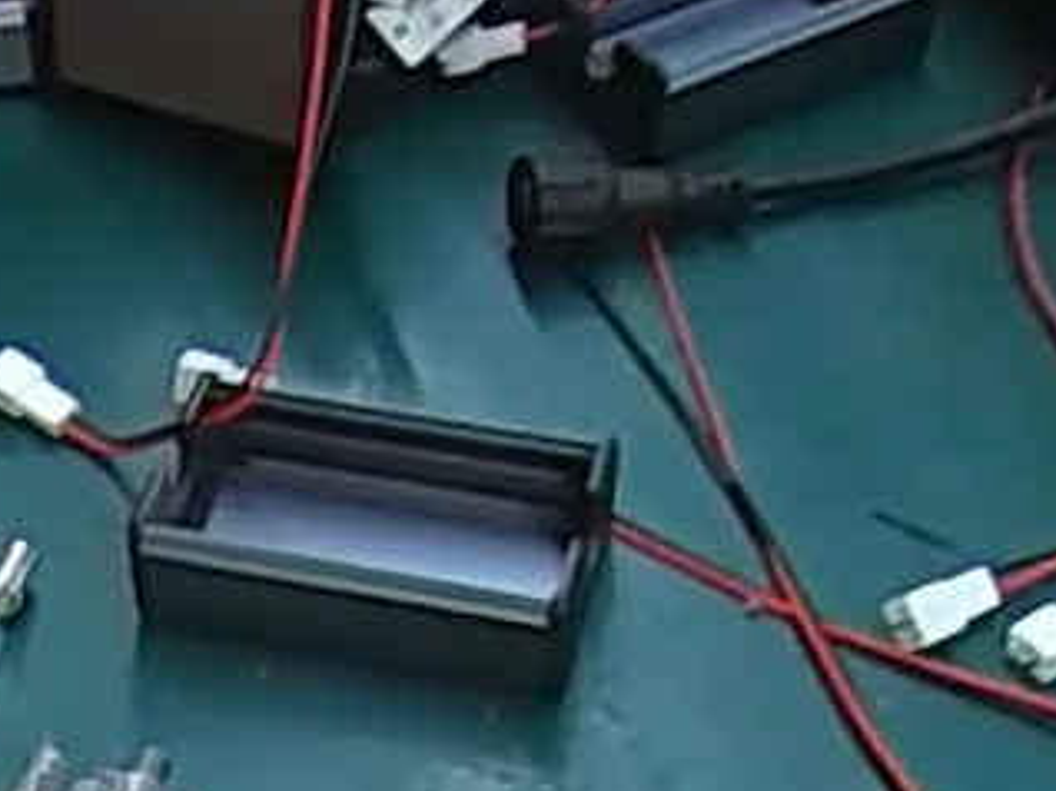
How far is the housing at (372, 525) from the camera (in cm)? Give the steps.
Opposite edges: (140, 491), (598, 575)
Physical span: about 5.6 cm
Span in pixels = sqrt((598 - 140)^2 + (575 - 491)^2) = 466 px
Focal length: about 2160 px
Distance from the camera = focal length * physical span / span in pixels = 2160 * 5.6 / 466 = 26.0 cm
